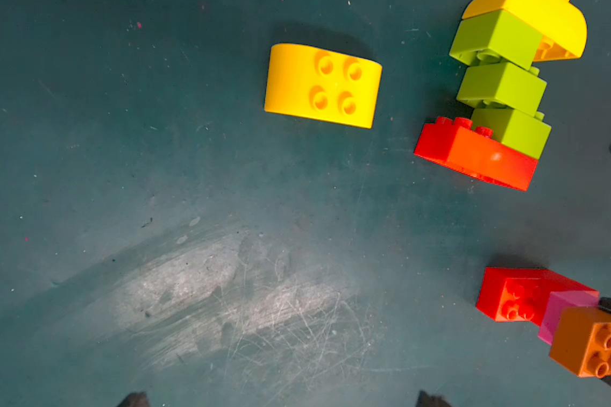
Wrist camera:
At full length, the loose yellow brick at (323, 84) measures close to 2 inches.
The loose yellow brick at (323, 84) appears at a camera distance of 7 inches.
